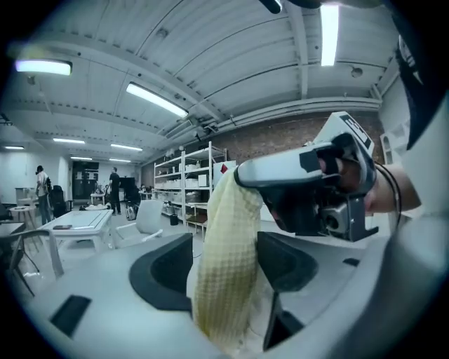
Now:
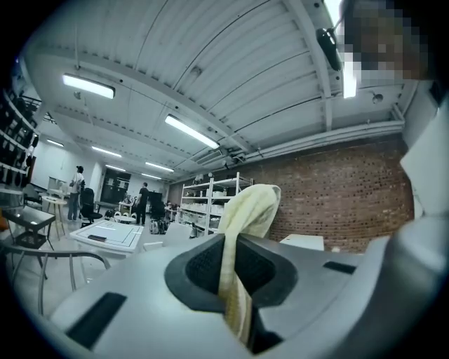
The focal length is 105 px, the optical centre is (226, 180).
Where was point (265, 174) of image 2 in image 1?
[238, 143]
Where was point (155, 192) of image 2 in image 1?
[127, 177]
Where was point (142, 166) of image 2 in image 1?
[108, 151]
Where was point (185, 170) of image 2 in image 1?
[155, 148]
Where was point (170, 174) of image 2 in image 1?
[139, 155]
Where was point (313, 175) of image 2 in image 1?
[286, 142]
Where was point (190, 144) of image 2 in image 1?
[157, 116]
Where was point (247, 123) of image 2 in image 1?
[218, 89]
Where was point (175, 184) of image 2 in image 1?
[147, 165]
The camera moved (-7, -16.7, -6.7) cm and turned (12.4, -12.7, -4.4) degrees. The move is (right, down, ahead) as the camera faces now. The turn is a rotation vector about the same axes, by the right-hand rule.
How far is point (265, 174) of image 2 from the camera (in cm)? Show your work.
In image 1: (238, 143)
Lens distortion: small
Corrected for the turn = (238, 143) rotated by (-12.4, 12.7, 4.4) degrees = (263, 168)
Parallax in y = 168 - 174 = -6 px, too small to triangulate
Depth by eye: about 265.3 cm
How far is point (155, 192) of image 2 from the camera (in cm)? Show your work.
In image 1: (127, 177)
Lens distortion: too large to triangulate
Depth by eye: about 473.9 cm
